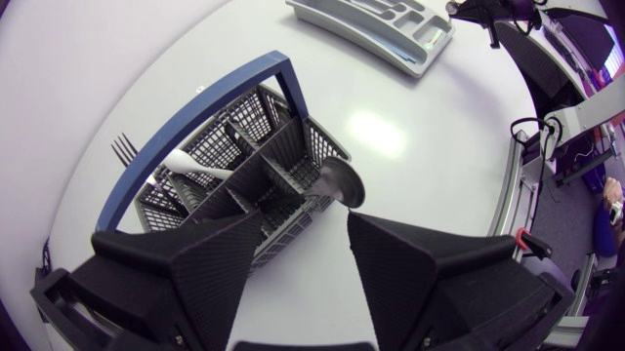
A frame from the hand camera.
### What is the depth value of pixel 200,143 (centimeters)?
about 24.1cm

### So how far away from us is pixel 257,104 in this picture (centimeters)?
about 27.7cm

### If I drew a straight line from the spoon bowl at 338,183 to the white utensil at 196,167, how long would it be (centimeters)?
about 16.5cm

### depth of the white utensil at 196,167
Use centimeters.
about 23.0cm

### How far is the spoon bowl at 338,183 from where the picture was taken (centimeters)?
about 15.0cm

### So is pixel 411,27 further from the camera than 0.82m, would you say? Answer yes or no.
no

